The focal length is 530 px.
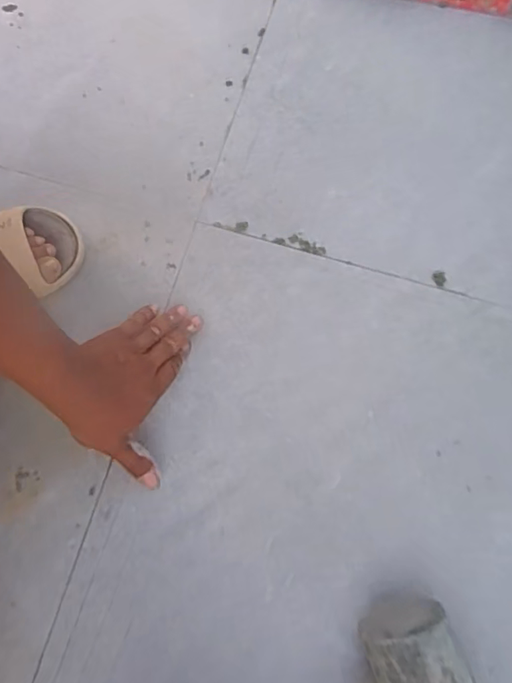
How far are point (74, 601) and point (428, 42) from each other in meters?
0.801

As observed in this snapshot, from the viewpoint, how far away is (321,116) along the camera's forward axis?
679mm

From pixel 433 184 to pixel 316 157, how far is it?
0.144 metres

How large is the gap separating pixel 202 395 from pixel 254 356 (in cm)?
6.8

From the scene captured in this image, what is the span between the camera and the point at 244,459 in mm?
560

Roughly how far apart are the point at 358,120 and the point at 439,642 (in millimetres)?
539

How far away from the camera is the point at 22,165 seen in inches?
23.87

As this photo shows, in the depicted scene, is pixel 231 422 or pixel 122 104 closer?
pixel 231 422

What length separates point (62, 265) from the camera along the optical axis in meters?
0.546

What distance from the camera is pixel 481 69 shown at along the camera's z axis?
28.37 inches

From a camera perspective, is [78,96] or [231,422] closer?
[231,422]

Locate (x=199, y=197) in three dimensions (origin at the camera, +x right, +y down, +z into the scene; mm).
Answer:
(-72, -187, 632)

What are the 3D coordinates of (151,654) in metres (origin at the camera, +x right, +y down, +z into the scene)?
(-0.094, 0.236, 0.509)

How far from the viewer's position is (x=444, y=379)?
594 millimetres

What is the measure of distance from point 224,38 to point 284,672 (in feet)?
2.349

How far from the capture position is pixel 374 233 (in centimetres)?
63.5

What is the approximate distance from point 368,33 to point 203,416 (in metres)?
0.591

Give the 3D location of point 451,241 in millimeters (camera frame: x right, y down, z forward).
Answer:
(220, -131, 643)

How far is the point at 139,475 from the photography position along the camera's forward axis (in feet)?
1.689

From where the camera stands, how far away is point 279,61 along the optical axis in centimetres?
70.0
